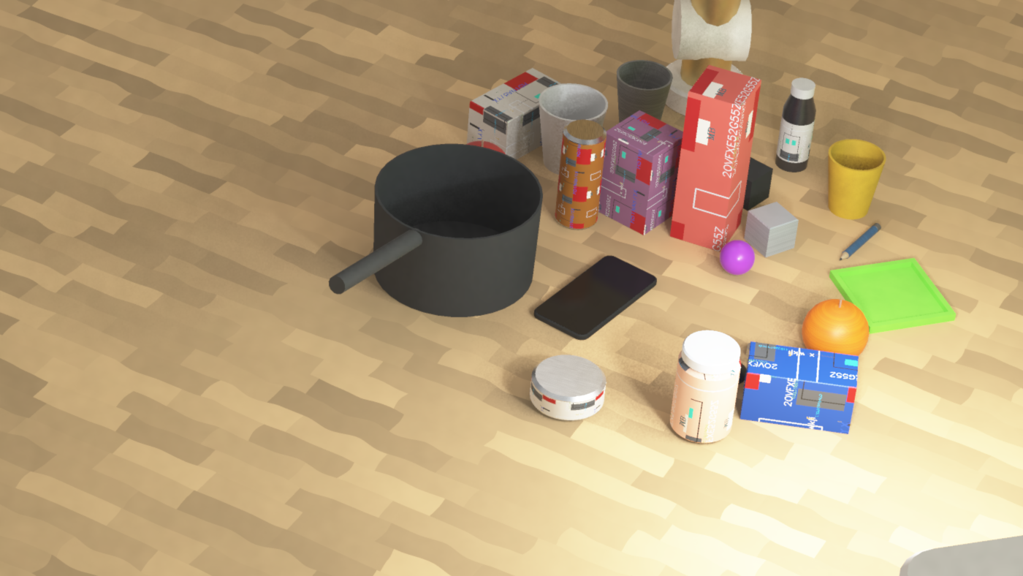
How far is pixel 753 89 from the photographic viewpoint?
3.391 m

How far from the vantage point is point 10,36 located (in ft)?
12.364

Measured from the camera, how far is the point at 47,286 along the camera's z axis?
333.3cm

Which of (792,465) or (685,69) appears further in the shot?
(685,69)

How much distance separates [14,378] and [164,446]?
20.7cm

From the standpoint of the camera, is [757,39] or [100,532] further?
[757,39]

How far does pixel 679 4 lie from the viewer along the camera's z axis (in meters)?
3.671

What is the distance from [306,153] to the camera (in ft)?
11.794

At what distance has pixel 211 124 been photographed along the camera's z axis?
363.3cm

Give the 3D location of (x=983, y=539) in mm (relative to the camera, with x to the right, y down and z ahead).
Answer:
(515, 274, 3086)

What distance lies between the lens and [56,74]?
3703 millimetres

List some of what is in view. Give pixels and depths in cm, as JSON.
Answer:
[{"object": "box", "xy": [510, 114], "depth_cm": 357.7}, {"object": "pen", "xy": [860, 241], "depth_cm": 350.8}]

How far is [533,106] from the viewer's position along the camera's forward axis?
3.596 metres

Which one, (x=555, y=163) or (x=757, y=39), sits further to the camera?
(x=757, y=39)

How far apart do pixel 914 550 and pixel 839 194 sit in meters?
0.626

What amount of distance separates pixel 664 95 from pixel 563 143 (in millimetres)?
254

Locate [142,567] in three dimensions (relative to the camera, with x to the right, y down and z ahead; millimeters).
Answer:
(-385, 292, 2955)

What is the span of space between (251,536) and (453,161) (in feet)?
2.090
